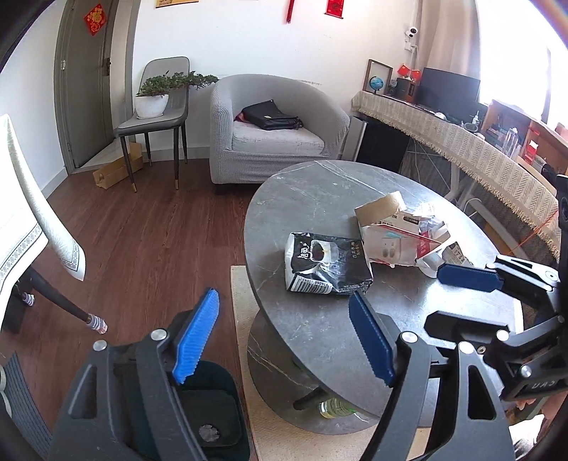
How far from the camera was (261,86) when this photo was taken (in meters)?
1.193

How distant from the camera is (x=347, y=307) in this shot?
17.1 cm

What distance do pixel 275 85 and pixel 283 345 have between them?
151.9 centimetres

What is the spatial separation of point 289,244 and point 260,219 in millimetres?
66

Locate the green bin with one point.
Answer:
[217,418]

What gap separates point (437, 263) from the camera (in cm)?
22.3

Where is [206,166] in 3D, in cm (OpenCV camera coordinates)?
(-54.9, -50.1, 146.4)

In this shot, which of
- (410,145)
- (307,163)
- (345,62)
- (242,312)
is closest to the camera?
(307,163)

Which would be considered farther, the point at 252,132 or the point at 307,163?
the point at 252,132

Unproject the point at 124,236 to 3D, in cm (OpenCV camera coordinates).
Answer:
(-76.0, 0.6, 85.6)

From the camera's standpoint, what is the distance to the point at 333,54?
1166mm

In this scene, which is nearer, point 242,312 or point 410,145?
point 242,312

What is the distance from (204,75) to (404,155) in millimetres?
1671

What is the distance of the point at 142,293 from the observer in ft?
2.191

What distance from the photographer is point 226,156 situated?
3.205 ft

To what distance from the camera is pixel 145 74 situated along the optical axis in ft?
3.103

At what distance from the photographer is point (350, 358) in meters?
0.137

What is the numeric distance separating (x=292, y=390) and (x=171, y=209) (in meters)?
1.015
